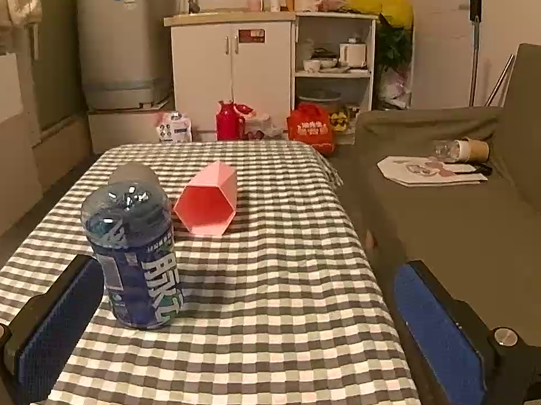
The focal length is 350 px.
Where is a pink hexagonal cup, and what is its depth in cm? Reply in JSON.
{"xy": [207, 199], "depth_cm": 39.0}
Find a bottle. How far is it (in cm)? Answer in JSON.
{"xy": [135, 254], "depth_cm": 22.7}
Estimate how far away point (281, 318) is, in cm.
26.7
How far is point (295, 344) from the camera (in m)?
0.241
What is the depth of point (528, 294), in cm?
46.6
